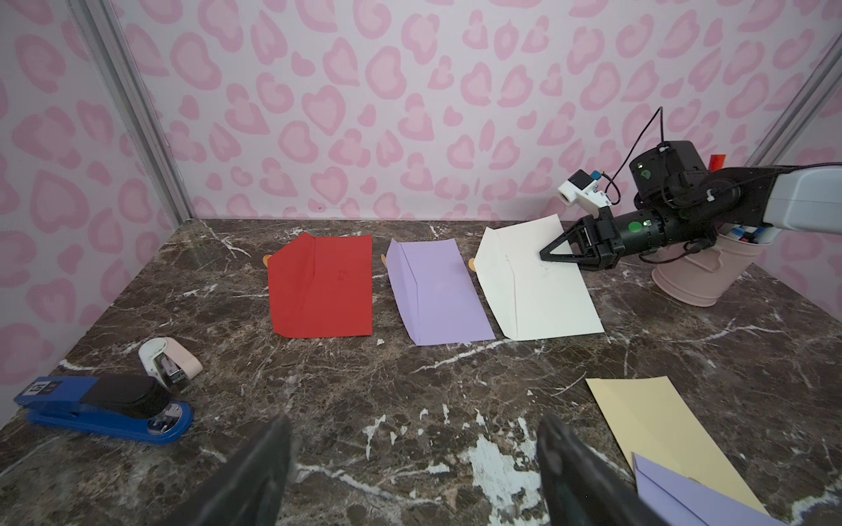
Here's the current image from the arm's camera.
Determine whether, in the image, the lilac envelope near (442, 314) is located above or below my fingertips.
In the image, the lilac envelope near (442, 314) is above the fingertips.
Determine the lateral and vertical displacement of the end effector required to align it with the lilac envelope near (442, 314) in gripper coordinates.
To line the gripper up with the lilac envelope near (442, 314) in its own frame, it should move 4.5 cm to the right and 16.6 cm down.
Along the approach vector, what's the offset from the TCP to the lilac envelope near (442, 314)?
Depth-wise, along the approach, the lilac envelope near (442, 314) lies in front of the fingers by 28.3 cm.
